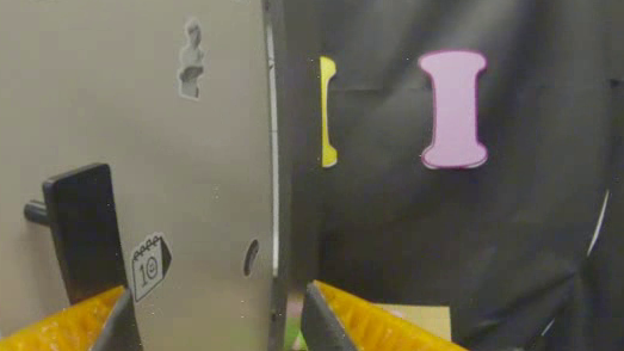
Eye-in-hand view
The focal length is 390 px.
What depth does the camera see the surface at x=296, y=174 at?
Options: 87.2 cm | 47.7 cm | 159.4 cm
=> 47.7 cm
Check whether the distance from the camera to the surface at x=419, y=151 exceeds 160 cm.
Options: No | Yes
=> No
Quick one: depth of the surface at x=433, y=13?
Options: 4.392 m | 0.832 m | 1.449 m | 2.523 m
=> 0.832 m
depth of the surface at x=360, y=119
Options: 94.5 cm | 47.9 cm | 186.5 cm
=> 94.5 cm
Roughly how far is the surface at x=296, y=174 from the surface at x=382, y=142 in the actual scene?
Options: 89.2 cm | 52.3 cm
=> 52.3 cm
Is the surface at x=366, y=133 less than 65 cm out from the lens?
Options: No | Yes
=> No
